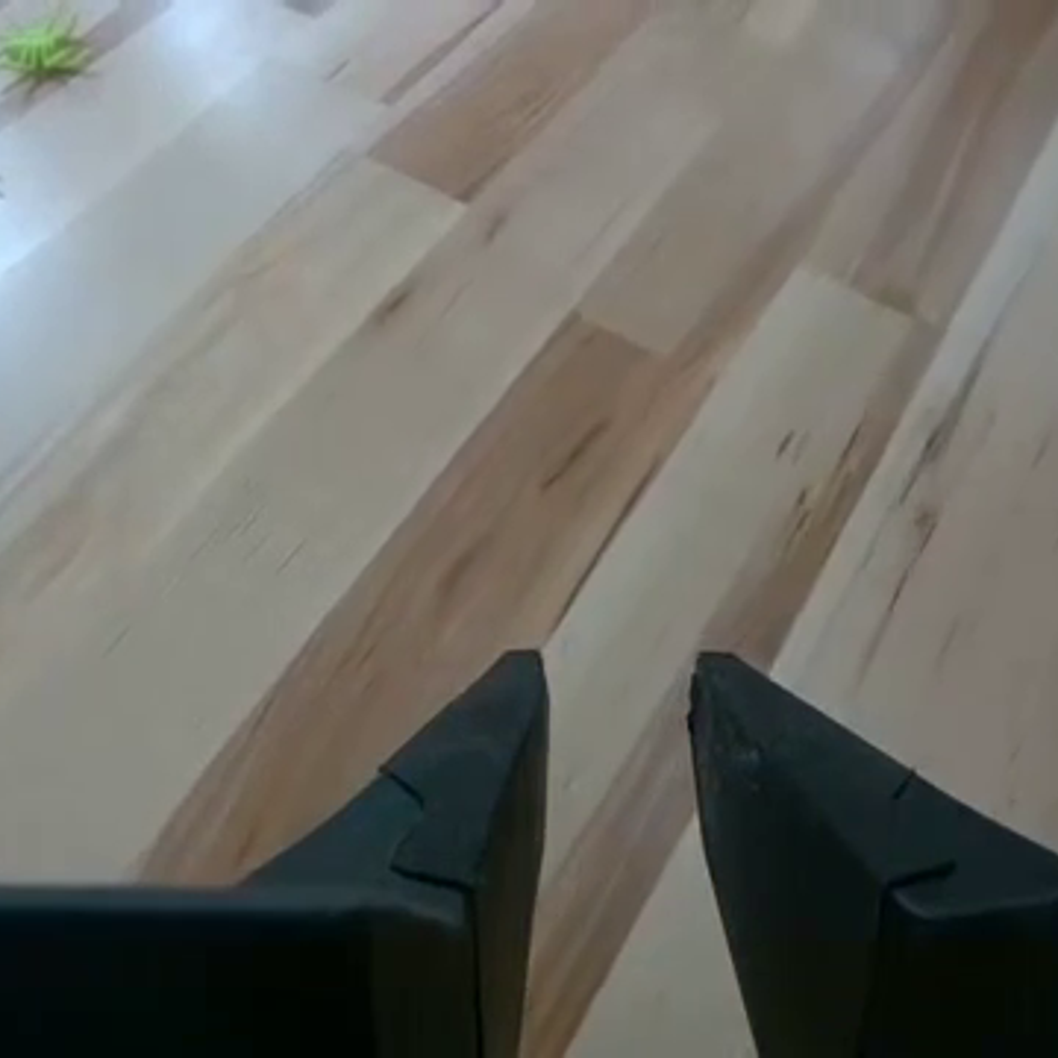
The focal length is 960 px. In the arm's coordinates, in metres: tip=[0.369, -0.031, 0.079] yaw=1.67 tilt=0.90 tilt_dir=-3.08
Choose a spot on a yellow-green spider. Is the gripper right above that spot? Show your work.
Yellow-green spider: pixel (42, 54)
Going straight down, the gripper lands at: (576, 872)
Error right in the image ≈ -0.165 m
Error up in the image ≈ 0.244 m
Image right, in the arm's axes = (cos(yaw), sin(yaw)) = (cos(1.67), sin(1.67)) = (-0.099, 0.995)
Image up, in the arm's axes = (-sin(yaw), cos(yaw)) = (-0.995, -0.099)
Move = error right · image right + error up · image up = -0.165 · (-0.099, 0.995) + 0.244 · (-0.995, -0.099) = (-0.226, -0.188) m
New position = tip + move = (0.369, -0.031) + (-0.226, -0.188) = (0.143, -0.219) m
Distance to move = √((-0.226)² + (-0.188)²) = 0.294 m
Lined up (within 0.02 m)? 0.294 ≥ 0.02, so no
